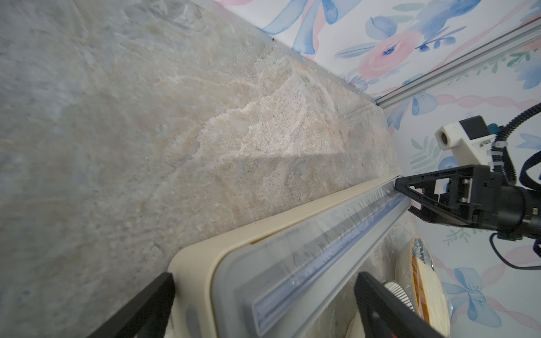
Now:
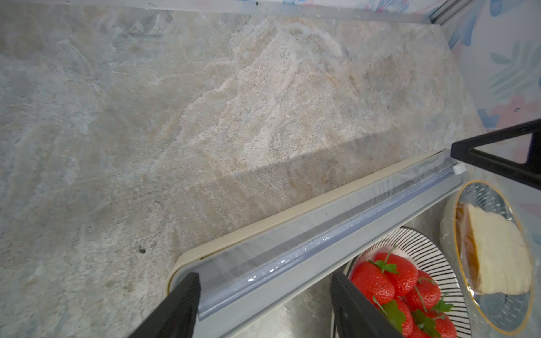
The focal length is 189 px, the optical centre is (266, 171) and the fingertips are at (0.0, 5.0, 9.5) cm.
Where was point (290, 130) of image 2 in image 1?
[301, 171]
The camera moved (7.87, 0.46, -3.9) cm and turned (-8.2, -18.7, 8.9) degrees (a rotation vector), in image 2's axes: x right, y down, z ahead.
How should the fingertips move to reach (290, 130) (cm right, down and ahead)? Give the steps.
Match in image 1: (301, 171)
Lens distortion: small
Corrected for the turn = (301, 171) rotated by (8.2, 18.7, -8.9) degrees = (370, 130)
Shift in x = 370 - 290 = 80 px
Pixels from centre = 370 - 266 = 104 px
Depth = (focal length * move right - pixels from centre * move ahead) / shift = (189 * 7.87 - 104 * (-3.9)) / 80 = (1487.43 - (-405.6)) / 80 = 1893.03 / 80 = 23.7 cm
Right of the camera ≈ 3.1 cm
Down from the camera ≈ -4.8 cm
Offset = (right, down, depth) - fingertips = (3.1, -4.8, 23.7) - (0.0, 5.0, 9.5) = (3.1, -9.8, 14.2) cm
Would the fingertips close on that exact spot? no
